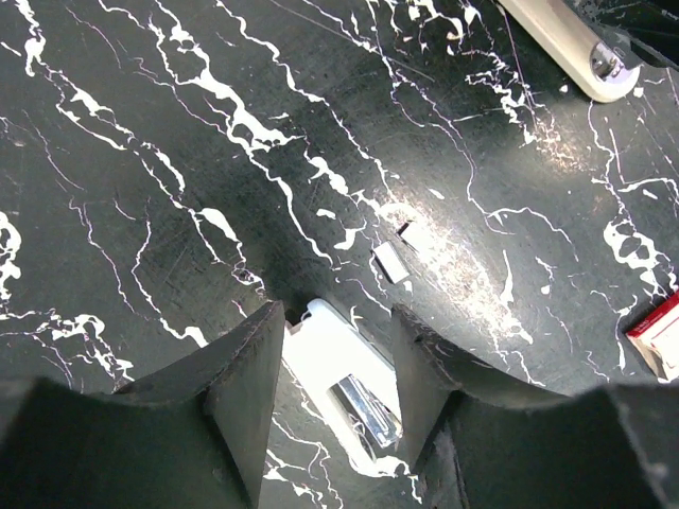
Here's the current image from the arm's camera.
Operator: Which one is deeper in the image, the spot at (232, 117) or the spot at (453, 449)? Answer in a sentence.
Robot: The more distant is the spot at (232, 117).
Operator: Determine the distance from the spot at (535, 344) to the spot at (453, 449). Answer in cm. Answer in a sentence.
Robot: I'd say 22.8 centimeters.
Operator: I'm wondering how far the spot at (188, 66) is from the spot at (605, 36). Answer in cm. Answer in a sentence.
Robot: It comes to 22.9 centimeters.
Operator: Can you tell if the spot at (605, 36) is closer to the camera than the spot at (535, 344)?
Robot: yes
